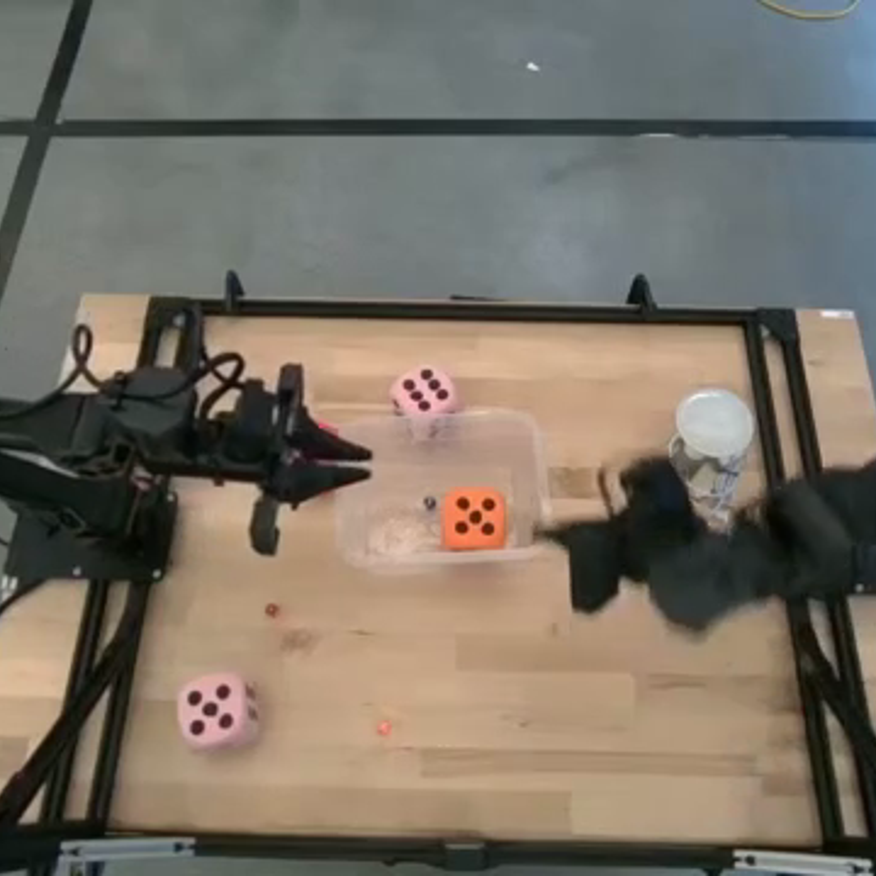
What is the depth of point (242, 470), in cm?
70.5
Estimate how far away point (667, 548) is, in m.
0.657
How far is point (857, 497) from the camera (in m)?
0.592
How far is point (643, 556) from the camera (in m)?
0.670
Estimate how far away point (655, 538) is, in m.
0.658
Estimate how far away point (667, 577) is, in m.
0.579
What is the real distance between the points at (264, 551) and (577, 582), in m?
0.278
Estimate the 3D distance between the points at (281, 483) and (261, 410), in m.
0.071
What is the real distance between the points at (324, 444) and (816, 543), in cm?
43.2
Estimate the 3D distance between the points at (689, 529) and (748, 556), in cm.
9.1
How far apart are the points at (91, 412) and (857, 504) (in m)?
0.648
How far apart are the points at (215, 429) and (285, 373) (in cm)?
8.5
